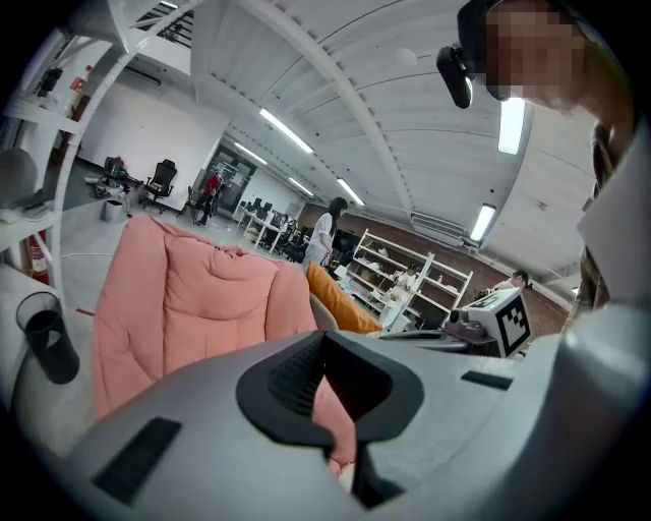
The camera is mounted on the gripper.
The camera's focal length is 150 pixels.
far object pixel (335, 149) vs pixel (363, 220): pixel (363, 220)
distance from camera to pixel (391, 206): 4.0 m
pixel (462, 295) distance from viewpoint: 2.8 m
pixel (355, 241) camera depth: 4.7 m
nearer of pixel (305, 207) and pixel (280, 231): pixel (280, 231)
